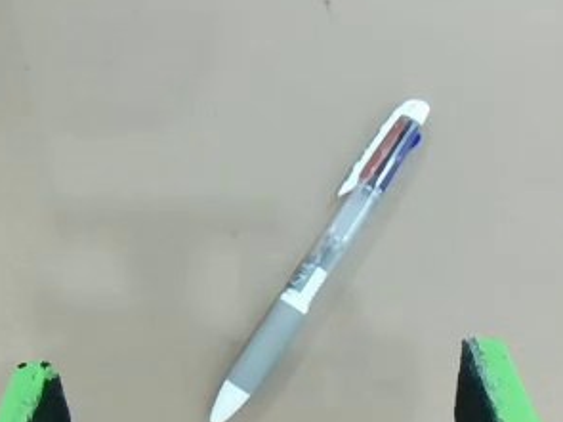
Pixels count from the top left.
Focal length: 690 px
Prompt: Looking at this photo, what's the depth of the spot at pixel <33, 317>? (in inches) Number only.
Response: 9.1

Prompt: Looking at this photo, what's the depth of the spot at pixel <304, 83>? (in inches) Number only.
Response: 10.1

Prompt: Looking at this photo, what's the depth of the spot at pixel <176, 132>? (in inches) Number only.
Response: 9.7

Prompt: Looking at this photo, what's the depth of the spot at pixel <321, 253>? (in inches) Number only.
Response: 9.7

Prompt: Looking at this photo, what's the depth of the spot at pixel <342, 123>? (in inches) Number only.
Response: 10.2

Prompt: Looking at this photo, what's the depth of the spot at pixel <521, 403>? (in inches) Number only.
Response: 4.3

